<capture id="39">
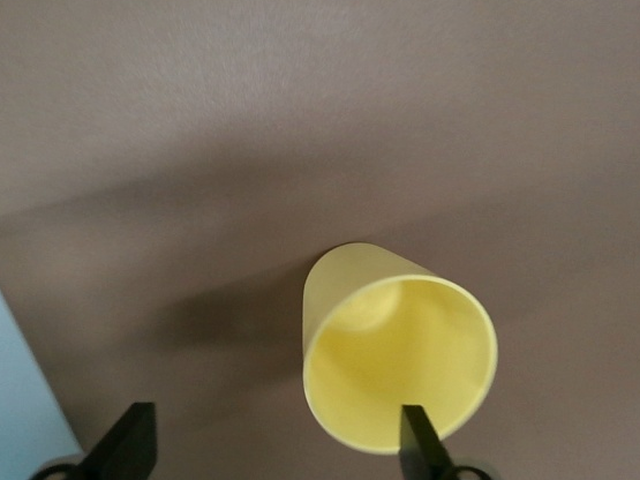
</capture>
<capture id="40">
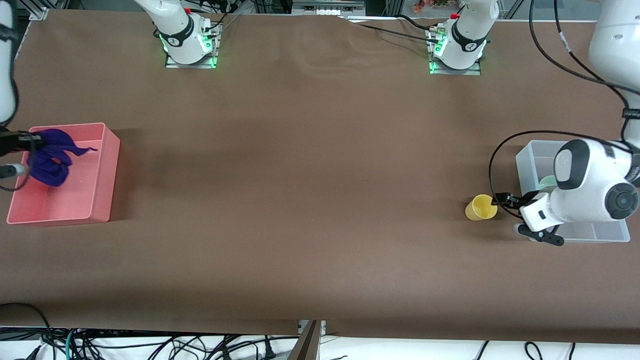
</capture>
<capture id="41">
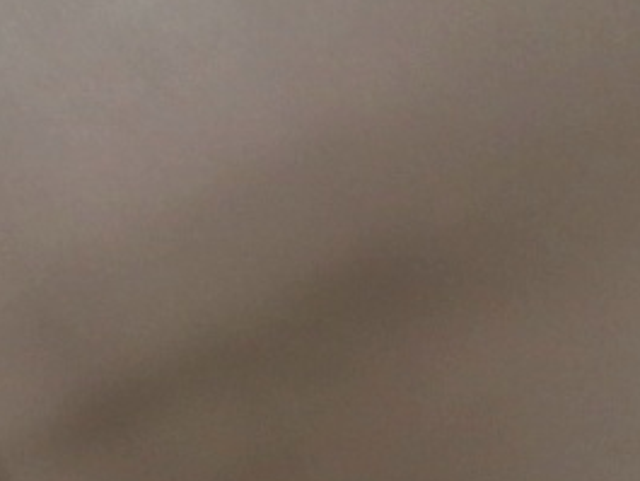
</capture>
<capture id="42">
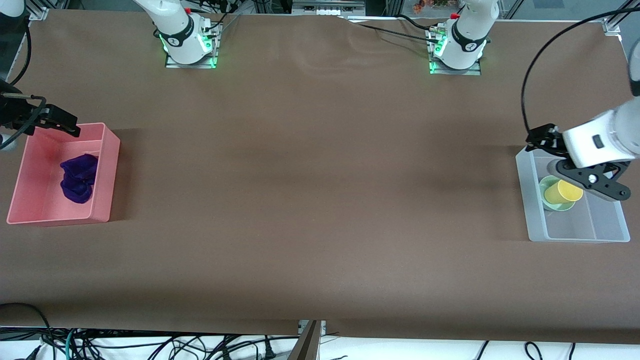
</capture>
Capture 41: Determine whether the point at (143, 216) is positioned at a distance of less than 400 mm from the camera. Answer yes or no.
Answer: no
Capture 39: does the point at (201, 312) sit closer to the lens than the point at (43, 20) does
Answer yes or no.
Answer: no
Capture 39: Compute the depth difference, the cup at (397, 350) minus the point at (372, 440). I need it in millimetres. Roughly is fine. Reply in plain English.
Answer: The gap is 49 mm.
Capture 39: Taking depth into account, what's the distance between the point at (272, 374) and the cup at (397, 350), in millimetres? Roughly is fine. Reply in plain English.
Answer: That's roughly 73 mm.
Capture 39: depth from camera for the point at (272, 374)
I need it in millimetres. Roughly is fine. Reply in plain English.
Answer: Looks like 256 mm.
